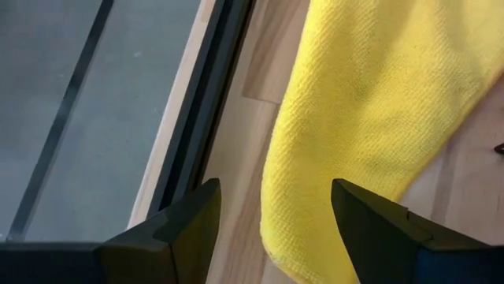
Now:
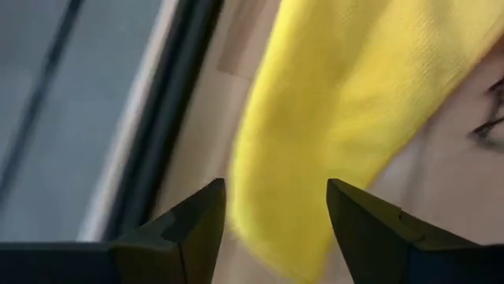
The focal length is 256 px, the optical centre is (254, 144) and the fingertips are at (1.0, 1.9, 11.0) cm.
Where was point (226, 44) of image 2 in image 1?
[250, 71]
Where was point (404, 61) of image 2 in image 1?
[422, 82]
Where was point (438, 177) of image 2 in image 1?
[462, 195]
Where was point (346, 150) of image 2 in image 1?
[370, 168]
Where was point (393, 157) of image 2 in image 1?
[416, 175]
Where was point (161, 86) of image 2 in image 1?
[190, 111]
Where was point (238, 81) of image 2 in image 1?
[262, 106]
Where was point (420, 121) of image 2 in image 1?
[440, 140]
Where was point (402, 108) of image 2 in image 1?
[422, 127]
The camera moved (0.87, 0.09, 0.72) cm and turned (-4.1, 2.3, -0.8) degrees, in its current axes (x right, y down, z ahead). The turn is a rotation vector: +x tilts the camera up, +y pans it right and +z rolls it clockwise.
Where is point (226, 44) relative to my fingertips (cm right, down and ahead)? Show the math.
In image 1: (250, 71)
Lens distortion: small
With the camera's turn undone = (250, 71) rotated by (4.1, -2.3, 0.8) degrees = (241, 51)
Parallax in x = 241 - 226 = 15 px
Pixels from centre = 241 - 254 = -13 px
Depth = (focal length · move right - pixels from centre · move ahead) / parallax = (256 · 0.87 - (-13) · 0.72) / 15 = (222.72 - (-9.36)) / 15 = 232.08 / 15 = 15.5 cm
Right of the camera = (x - centre x) · depth / focal length = (226 - 254) · 15.5 / 256 = -1.7 cm
Down from the camera = (y - centre y) · depth / focal length = (44 - 144) · 15.5 / 256 = -6.1 cm
From the fingertips = (right, down, depth) - fingertips = (-1.7, -6.1, 15.5) - (1.0, 1.9, 11.0) = (-2.7, -8.0, 4.5) cm
Is that point where the fingertips would close? no
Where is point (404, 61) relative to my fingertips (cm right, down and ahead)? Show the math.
In image 1: (422, 82)
Lens distortion: small
With the camera's turn undone = (422, 82) rotated by (4.1, -2.3, 0.8) degrees = (412, 66)
Parallax in x = 412 - 404 = 8 px, too small to triangulate
Depth ≈ 13.0 cm
Right of the camera = (x - centre x) · depth / focal length = (404 - 254) · 13.0 / 256 = 7.6 cm
Down from the camera = (y - centre y) · depth / focal length = (61 - 144) · 13.0 / 256 = -4.2 cm
From the fingertips = (right, down, depth) - fingertips = (7.6, -4.2, 13.0) - (1.0, 1.9, 11.0) = (6.6, -6.1, 2.0) cm
Is that point where the fingertips would close? no
